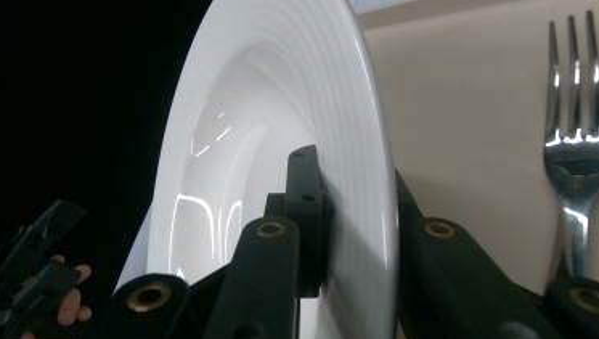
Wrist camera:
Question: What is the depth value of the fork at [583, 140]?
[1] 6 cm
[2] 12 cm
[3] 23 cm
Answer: [2] 12 cm

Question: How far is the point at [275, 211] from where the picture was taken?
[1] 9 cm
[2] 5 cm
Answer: [1] 9 cm

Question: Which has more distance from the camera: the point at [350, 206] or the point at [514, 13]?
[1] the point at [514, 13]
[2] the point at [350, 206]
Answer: [1] the point at [514, 13]

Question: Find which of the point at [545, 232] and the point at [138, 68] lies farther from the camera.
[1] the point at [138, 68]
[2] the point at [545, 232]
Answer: [1] the point at [138, 68]

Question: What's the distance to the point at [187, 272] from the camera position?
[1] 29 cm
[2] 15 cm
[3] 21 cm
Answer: [3] 21 cm

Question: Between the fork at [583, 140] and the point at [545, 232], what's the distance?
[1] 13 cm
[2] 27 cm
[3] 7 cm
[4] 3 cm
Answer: [4] 3 cm

